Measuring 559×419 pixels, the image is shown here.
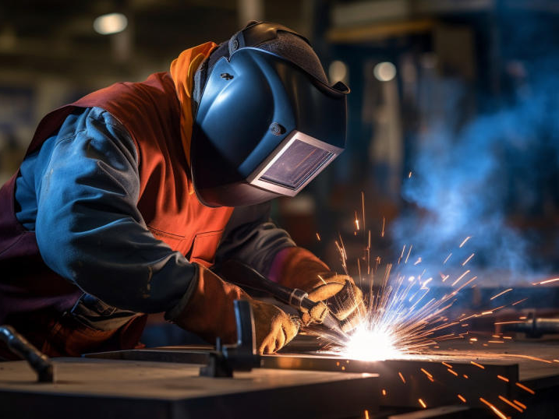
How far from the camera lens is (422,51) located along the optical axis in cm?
661

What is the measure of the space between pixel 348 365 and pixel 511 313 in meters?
1.04

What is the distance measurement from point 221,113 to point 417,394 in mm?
734

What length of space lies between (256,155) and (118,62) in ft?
31.6

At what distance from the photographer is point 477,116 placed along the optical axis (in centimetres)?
534

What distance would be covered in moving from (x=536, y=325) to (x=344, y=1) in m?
4.91

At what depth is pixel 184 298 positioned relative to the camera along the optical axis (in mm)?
1619

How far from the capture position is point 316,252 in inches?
249

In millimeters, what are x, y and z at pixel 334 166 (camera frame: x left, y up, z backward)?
(-429, 340, -6980)

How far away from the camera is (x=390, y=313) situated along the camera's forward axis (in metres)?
2.20

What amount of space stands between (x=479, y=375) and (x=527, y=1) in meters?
4.16

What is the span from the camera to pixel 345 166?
7.61 metres

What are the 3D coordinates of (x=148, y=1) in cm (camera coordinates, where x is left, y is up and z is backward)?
(152, 241, -1024)

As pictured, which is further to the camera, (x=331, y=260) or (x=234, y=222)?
(x=331, y=260)

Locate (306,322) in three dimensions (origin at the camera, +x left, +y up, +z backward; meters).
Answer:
(-0.06, -0.24, -1.90)

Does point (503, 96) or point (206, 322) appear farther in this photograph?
point (503, 96)

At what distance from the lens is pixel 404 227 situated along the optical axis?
5958 mm

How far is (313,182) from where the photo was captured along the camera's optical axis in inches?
302

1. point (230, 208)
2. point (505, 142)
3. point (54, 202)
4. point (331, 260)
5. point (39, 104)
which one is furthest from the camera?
point (39, 104)

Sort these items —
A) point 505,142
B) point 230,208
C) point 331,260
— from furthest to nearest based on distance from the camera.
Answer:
point 331,260, point 505,142, point 230,208

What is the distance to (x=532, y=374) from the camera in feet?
4.87

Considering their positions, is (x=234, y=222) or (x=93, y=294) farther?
(x=234, y=222)

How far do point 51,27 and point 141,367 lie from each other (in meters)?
11.2
